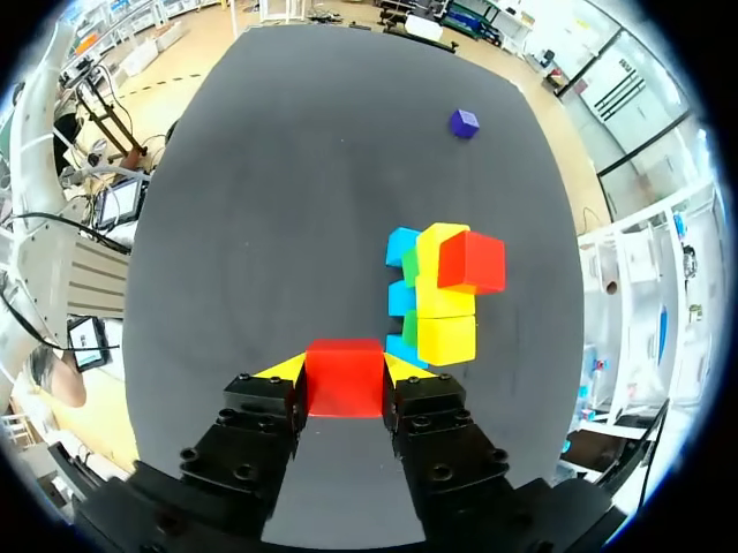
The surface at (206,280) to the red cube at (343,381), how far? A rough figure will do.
It's about 18 cm.
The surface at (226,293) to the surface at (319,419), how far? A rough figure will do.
It's about 15 cm.
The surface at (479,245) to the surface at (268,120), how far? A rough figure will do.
It's about 27 cm.
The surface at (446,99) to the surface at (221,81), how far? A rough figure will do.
It's about 36 cm.
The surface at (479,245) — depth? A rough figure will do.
12 cm from the camera.
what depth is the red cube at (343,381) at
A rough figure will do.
The camera is 9 cm from the red cube at (343,381).
